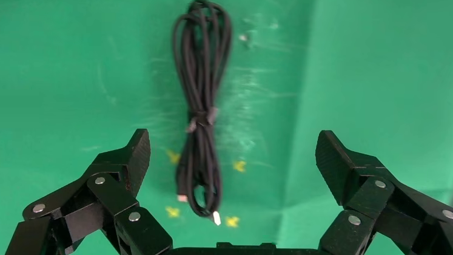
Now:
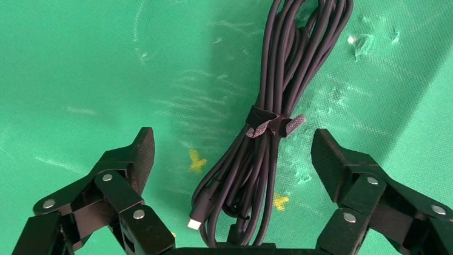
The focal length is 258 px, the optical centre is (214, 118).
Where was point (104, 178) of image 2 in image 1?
on the gripper
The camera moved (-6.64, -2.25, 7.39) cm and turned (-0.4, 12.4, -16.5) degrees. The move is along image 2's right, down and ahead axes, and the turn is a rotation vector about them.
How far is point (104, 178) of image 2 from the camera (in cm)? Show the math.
Same point in image 1: it moves with the camera, so can't triangulate
Depth by eye ≈ 10.5 cm
